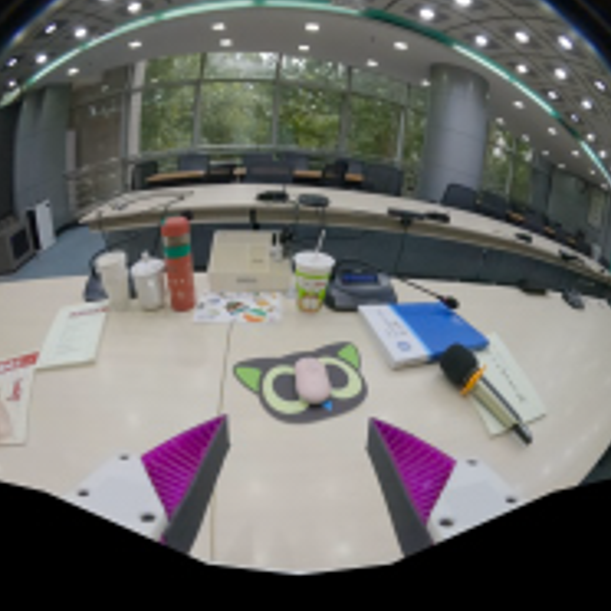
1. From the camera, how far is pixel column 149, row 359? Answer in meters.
0.503 m
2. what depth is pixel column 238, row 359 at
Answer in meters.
0.539 m
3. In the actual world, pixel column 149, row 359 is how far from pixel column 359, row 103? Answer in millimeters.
5833 mm
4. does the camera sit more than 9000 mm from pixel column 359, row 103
No
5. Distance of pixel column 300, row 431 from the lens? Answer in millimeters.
414 mm
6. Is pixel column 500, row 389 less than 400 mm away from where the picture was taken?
No
